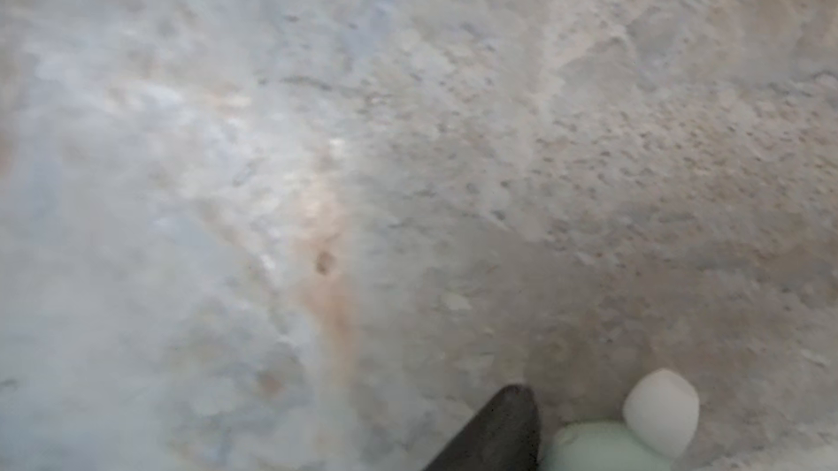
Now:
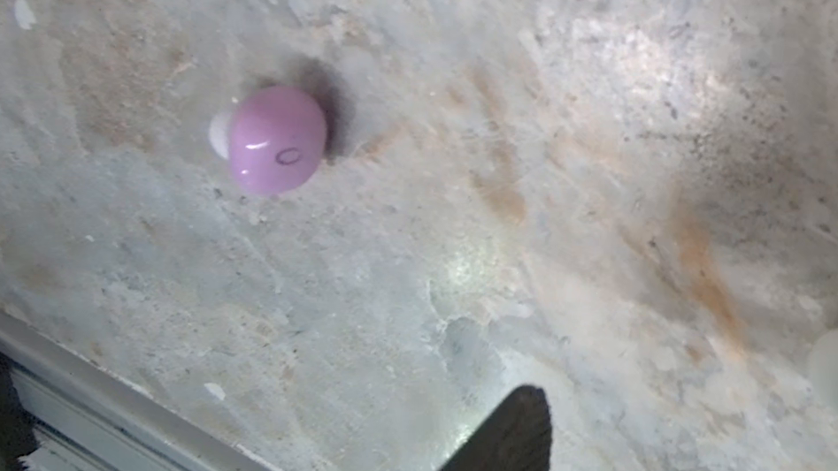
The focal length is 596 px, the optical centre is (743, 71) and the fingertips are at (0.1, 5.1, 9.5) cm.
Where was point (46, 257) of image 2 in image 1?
out of view
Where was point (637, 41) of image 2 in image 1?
out of view
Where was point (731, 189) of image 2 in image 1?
[398, 162]
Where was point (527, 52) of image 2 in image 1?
out of view
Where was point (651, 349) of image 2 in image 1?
[194, 384]
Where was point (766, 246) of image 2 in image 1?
[424, 233]
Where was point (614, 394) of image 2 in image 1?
[85, 470]
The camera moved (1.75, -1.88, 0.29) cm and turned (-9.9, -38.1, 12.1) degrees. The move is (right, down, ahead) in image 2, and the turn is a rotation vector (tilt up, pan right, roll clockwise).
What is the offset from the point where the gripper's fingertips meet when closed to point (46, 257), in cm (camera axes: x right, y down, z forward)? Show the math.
In image 1: out of view, so can't triangulate
Depth by eye ≈ 19.0 cm
Right of the camera ≈ -22.3 cm
Down from the camera ≈ 5.5 cm
From the fingertips = (right, down, depth) - fingertips = (-22.3, 5.5, 19.0) - (0.1, 5.1, 9.5) = (-22.4, 0.4, 9.5) cm
Would the fingertips close on that exact spot? no
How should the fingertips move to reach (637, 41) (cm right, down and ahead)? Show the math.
In image 1: out of view, so can't triangulate
Depth by eye ≈ 9.4 cm
Right of the camera = (x - centre x) · depth / focal length = (637 - 743) · 9.4 / 596 = -1.7 cm
Down from the camera = (y - centre y) · depth / focal length = (41 - 71) · 9.4 / 596 = -0.5 cm
From the fingertips = (right, down, depth) - fingertips = (-1.7, -0.5, 9.4) - (0.1, 5.1, 9.5) = (-1.8, -5.6, -0.1) cm
Would the fingertips close on that exact spot? no
